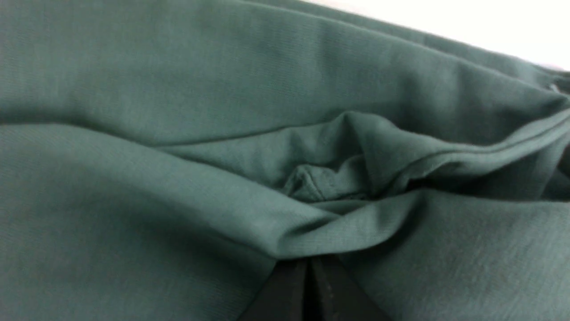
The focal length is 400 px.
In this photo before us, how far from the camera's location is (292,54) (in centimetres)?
13.7

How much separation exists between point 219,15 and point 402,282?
104 mm

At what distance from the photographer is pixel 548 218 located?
0.105 m

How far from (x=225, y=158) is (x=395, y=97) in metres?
0.061

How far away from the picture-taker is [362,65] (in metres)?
0.136

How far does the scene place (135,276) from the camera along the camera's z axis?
5.07 inches

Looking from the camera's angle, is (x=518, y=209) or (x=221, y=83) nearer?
(x=518, y=209)

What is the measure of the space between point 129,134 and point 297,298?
0.295 feet

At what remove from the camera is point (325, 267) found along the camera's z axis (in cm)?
9.7

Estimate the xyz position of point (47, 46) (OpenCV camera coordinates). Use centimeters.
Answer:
(-8.6, -4.2, 14.2)

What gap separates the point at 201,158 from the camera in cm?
13.8

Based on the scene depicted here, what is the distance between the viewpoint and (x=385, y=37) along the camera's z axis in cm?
13.5

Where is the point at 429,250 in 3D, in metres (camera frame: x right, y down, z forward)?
(0.036, 0.022, 0.107)

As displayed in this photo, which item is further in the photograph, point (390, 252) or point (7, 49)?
point (7, 49)

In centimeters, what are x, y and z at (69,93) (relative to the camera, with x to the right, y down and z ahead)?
(-7.8, -2.6, 14.2)

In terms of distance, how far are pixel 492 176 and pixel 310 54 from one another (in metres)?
0.071

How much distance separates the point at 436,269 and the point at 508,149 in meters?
0.044

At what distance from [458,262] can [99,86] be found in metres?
0.127

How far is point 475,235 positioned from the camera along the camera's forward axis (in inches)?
4.17

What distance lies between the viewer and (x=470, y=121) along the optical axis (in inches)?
5.23

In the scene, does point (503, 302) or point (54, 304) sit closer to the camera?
point (503, 302)
